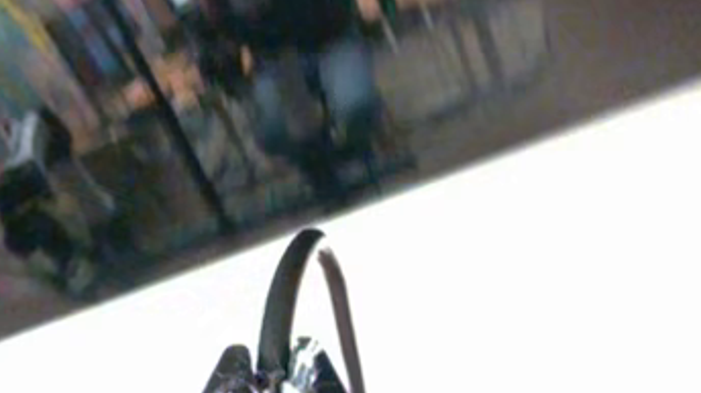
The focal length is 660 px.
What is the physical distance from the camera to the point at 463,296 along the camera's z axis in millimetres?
613

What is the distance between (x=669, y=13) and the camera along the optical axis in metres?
0.658

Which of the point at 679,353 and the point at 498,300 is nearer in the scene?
the point at 498,300

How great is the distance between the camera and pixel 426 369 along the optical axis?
2.122 ft

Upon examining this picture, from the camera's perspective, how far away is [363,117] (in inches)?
26.32

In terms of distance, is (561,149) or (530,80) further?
(530,80)

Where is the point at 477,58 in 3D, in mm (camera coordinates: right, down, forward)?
(121, -135, 656)

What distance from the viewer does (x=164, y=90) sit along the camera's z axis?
0.629 m

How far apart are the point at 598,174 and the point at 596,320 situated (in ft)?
0.466

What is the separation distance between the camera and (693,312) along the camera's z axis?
64.4 cm

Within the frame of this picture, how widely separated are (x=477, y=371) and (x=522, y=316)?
0.071 m

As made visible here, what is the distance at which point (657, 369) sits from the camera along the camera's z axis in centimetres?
67.2

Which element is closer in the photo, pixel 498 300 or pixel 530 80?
pixel 498 300

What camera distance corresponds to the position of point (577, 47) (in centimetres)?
66.3

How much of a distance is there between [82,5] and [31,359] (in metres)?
0.340

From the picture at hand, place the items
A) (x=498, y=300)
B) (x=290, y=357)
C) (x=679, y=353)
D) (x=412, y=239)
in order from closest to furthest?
(x=290, y=357), (x=412, y=239), (x=498, y=300), (x=679, y=353)

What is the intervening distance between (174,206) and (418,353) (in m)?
0.286

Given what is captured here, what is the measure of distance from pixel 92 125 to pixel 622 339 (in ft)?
1.778

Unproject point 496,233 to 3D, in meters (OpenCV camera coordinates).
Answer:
(0.121, 0.030, 0.588)

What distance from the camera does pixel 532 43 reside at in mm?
656

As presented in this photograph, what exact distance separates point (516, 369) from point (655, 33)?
1.134ft

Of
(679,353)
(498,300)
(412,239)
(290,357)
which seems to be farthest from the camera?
(679,353)

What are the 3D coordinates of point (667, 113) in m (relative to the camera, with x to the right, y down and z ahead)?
(0.263, -0.072, 0.592)
